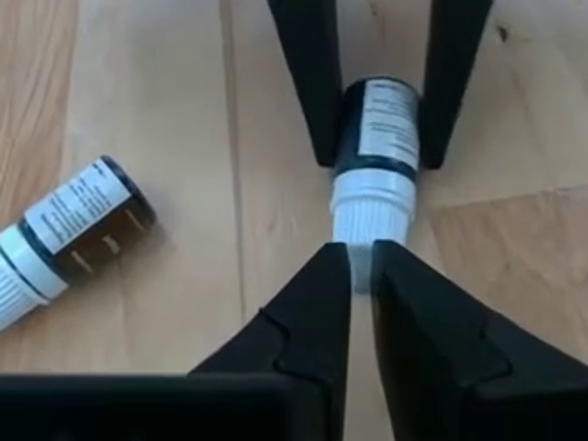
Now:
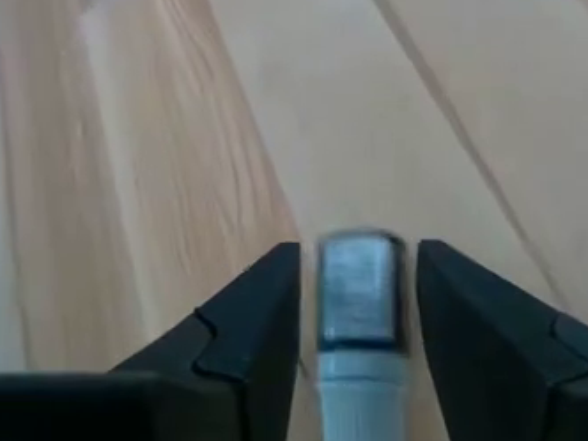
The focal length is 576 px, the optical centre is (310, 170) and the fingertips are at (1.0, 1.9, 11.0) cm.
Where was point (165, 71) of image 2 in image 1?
out of view
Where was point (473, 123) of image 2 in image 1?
[246, 104]
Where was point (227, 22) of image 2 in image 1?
out of view
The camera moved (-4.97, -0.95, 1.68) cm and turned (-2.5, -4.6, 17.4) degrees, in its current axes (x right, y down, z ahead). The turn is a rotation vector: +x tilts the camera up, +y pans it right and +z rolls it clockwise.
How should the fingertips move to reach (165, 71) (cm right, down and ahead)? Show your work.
Same point in image 1: out of view, so can't triangulate
Estimated depth ≈ 17.4 cm
Right of the camera = (x - centre x) * depth / focal length = (165 - 310) * 17.4 / 576 = -4.4 cm
Down from the camera = (y - centre y) * depth / focal length = (71 - 170) * 17.4 / 576 = -3.0 cm
Offset = (right, down, depth) - fingertips = (-4.4, -3.0, 17.4) - (1.0, 1.9, 11.0) = (-5.4, -4.9, 6.4) cm
Between the fingers? no
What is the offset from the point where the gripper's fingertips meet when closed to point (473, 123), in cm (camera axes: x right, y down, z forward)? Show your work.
Same point in image 1: (246, 104)
Lens distortion: small
Corrected for the turn = (246, 104) rotated by (2.5, 4.6, -17.4) degrees = (271, 95)
Disparity in x = 271 - 473 = -202 px
Pixels from centre = 271 - 310 = -39 px
Depth = (focal length * move right - pixels from centre * move ahead) / disparity = (576 * (-4.97) - (-39) * 1.68) / (-202) = (-2862.72 - (-65.52)) / (-202) = -2797.2 / (-202) = 13.8 cm
Right of the camera = (x - centre x) * depth / focal length = (473 - 310) * 13.8 / 576 = 3.9 cm
Down from the camera = (y - centre y) * depth / focal length = (123 - 170) * 13.8 / 576 = -1.1 cm
Offset = (right, down, depth) - fingertips = (3.9, -1.1, 13.8) - (1.0, 1.9, 11.0) = (2.9, -3.0, 2.8) cm
Between the fingers? no
